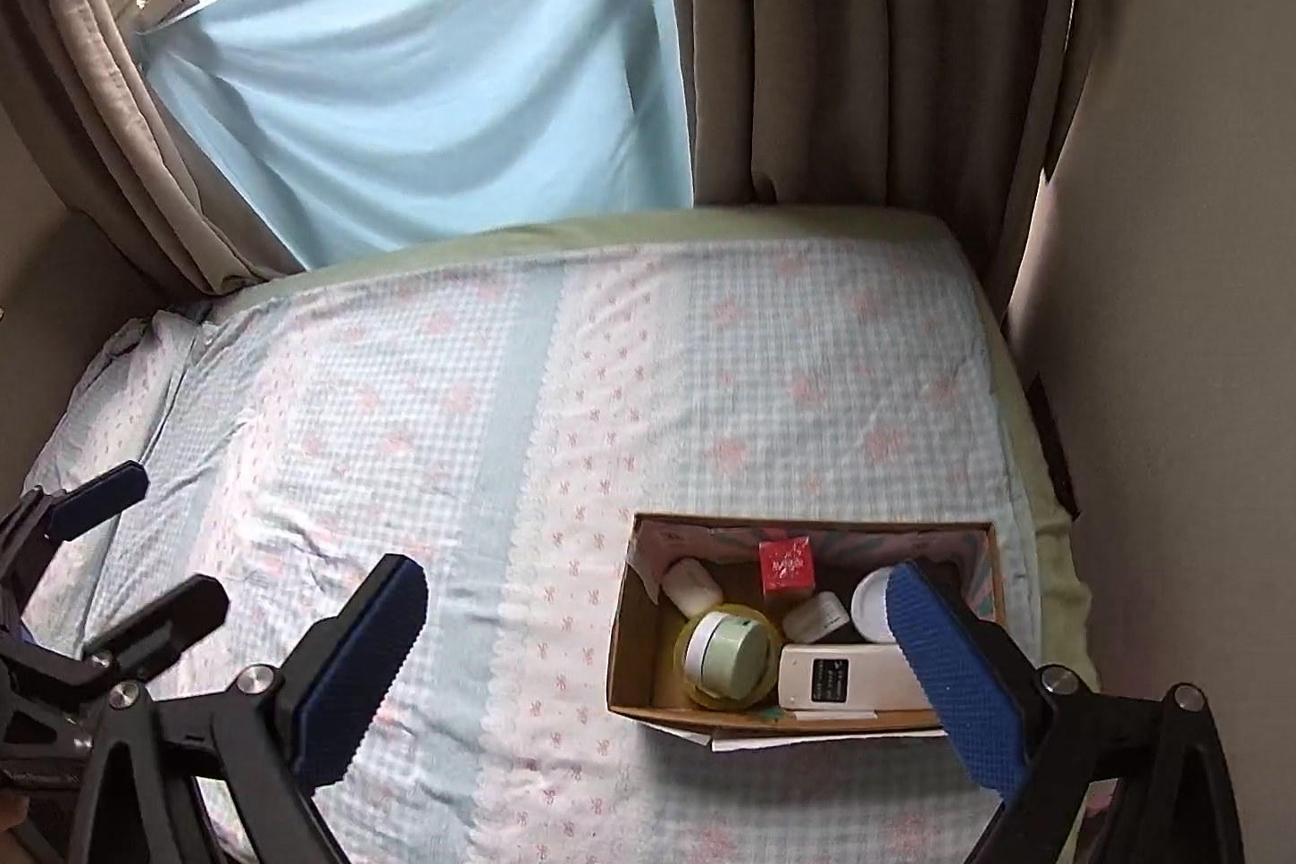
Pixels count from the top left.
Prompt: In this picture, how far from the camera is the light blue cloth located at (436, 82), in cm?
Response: 86.1 centimetres

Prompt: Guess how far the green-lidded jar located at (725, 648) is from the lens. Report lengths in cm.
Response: 39.9 centimetres

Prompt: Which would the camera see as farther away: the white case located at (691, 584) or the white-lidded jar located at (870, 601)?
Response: the white case

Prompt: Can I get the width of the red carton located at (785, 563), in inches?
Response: 1.7 inches

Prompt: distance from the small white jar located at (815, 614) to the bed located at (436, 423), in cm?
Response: 52.2 centimetres

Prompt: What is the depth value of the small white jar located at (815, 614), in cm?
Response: 43.3 centimetres

